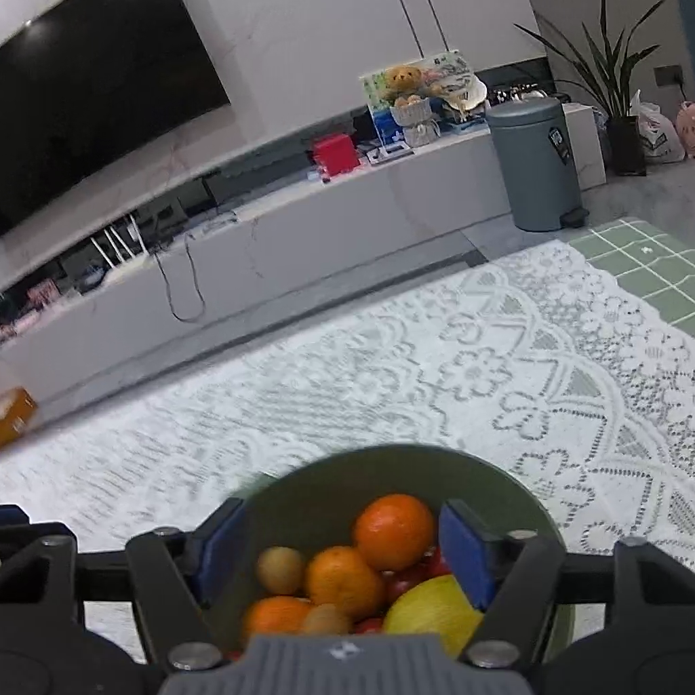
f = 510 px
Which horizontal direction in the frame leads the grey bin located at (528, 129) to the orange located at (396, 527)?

left

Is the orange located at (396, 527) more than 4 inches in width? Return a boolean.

false

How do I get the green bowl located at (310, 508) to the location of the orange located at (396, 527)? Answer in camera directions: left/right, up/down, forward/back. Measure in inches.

right 1.8 inches, down 0.1 inches, back 1.3 inches

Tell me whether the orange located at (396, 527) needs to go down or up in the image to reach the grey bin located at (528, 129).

up

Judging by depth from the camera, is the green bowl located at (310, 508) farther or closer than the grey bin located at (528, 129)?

closer

